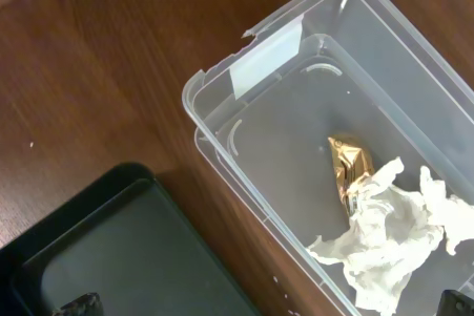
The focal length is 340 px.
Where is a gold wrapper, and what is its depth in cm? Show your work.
Position in the image: (351, 158)
Edges: (335, 176), (373, 169)
Apparent size = √((373 - 335)² + (176 - 169)²) = 39 px
True size ≈ 3.9 cm
Depth = focal length × true size / apparent size = 340 × 3.9 / 39 = 34.0 cm
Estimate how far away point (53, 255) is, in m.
0.331
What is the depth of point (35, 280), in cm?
32.7
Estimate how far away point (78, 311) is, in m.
0.083
